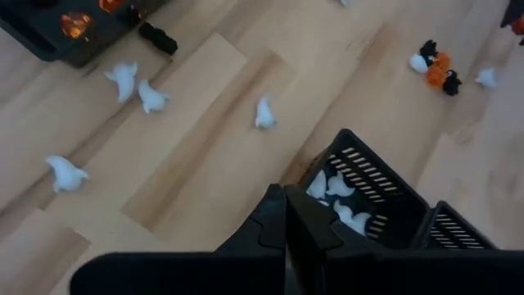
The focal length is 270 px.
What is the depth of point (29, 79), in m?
0.200
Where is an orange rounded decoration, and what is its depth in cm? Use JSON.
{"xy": [75, 20], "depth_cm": 20.6}
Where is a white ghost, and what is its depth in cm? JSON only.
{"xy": [70, 175], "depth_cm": 19.3}
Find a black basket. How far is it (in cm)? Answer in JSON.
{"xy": [385, 197], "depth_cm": 25.1}
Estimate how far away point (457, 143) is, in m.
0.329
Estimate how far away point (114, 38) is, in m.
0.213
